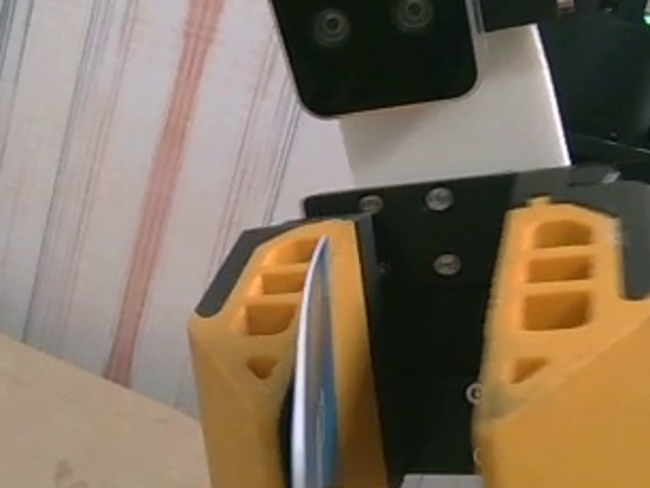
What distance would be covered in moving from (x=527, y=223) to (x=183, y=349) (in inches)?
28.53

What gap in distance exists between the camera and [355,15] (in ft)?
0.58

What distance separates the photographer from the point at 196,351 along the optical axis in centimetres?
14.5

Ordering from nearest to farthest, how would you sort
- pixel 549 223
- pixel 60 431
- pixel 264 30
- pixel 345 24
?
pixel 549 223 < pixel 345 24 < pixel 60 431 < pixel 264 30

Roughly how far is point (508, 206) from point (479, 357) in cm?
3.5

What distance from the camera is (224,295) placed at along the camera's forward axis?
0.521 ft

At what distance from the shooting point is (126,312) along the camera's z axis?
0.86m

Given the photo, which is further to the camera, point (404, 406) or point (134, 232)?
point (134, 232)

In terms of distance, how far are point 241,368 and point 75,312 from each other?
79.0cm

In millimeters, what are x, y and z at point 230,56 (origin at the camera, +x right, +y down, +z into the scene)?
(-91, -181, 794)

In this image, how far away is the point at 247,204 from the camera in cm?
80.9

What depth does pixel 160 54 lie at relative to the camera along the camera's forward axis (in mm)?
815

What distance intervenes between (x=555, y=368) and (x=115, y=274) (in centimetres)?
78.5

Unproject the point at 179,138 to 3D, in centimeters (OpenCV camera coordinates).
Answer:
(-14.5, -10.5, 82.0)

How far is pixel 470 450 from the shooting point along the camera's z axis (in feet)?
0.62

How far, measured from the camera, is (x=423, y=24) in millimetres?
176

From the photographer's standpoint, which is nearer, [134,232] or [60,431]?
[60,431]

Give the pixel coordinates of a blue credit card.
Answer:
(309,374)
